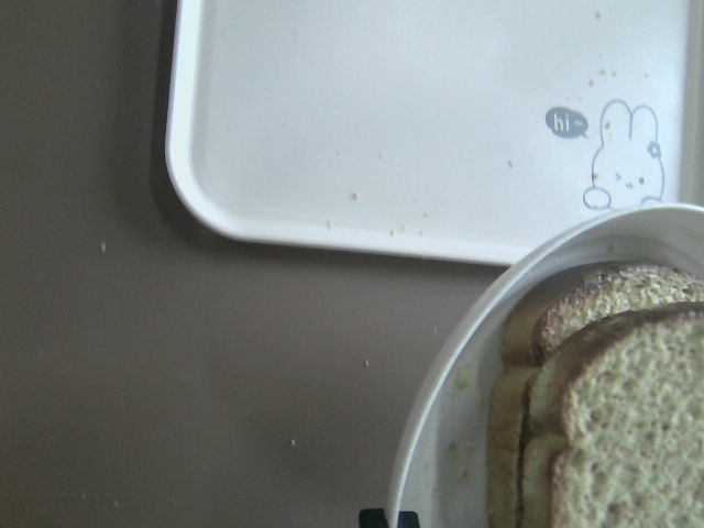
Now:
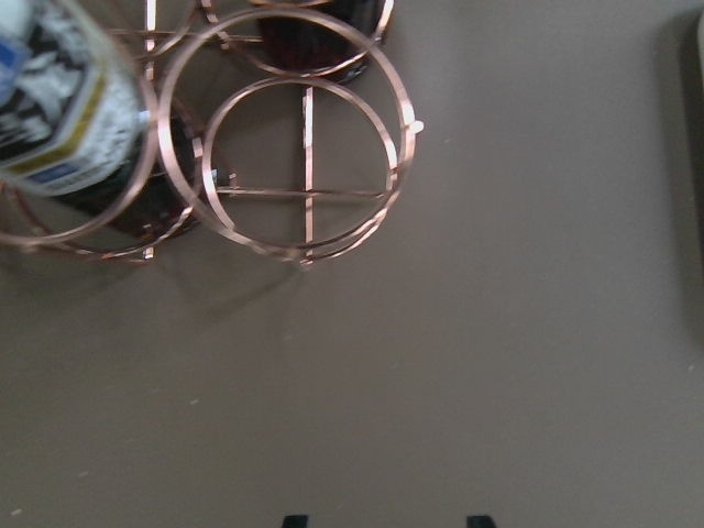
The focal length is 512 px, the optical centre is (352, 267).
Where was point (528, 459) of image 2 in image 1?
out of view
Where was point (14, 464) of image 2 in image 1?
out of view
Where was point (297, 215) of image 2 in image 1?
out of view
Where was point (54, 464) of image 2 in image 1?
out of view
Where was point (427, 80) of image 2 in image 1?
out of view
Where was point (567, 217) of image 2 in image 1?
out of view
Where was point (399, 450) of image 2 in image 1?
out of view
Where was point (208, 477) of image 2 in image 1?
out of view
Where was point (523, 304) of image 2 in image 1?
out of view
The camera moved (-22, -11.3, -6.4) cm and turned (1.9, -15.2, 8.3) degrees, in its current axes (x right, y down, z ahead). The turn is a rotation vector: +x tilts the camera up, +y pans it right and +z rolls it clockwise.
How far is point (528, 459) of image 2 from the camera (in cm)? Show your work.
In image 1: out of view, so can't triangulate
Depth ≈ 29.0 cm
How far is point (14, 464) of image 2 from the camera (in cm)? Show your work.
In image 1: out of view, so can't triangulate
Depth ≈ 27.4 cm
